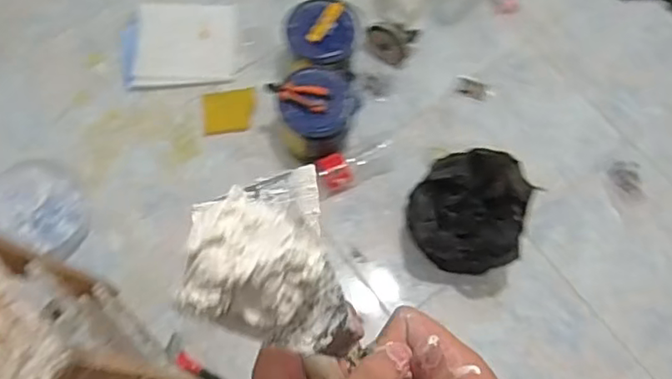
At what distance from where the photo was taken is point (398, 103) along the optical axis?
166.1 cm

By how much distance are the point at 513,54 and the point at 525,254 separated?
0.577 meters

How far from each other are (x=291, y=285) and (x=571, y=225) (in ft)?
4.457

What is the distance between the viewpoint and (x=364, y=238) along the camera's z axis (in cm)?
152.3

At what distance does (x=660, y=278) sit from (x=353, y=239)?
0.740 m

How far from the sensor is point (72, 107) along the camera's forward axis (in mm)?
1624

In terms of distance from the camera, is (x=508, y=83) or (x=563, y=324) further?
(x=508, y=83)

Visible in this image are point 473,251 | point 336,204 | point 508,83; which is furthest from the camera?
point 508,83

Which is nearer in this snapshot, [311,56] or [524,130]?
[311,56]

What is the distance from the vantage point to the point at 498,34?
5.720 ft

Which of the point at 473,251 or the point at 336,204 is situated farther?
the point at 336,204

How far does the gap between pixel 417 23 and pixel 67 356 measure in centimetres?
127.4

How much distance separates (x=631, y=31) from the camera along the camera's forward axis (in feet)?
5.696

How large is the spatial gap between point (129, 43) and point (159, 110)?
21.5 centimetres

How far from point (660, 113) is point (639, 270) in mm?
463

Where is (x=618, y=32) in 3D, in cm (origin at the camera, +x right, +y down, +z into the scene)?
(78.7, -43.6, 173.1)

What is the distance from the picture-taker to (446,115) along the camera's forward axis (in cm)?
165.1

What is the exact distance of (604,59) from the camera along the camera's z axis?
5.639ft

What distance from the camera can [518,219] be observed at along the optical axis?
1.376 m

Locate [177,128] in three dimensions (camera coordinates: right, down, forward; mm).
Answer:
(-411, -159, 1609)

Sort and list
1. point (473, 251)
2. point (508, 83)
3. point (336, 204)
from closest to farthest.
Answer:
point (473, 251) < point (336, 204) < point (508, 83)

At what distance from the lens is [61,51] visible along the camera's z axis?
1.686 m

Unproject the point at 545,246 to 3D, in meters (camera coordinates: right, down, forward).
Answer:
(0.506, 0.138, 1.499)
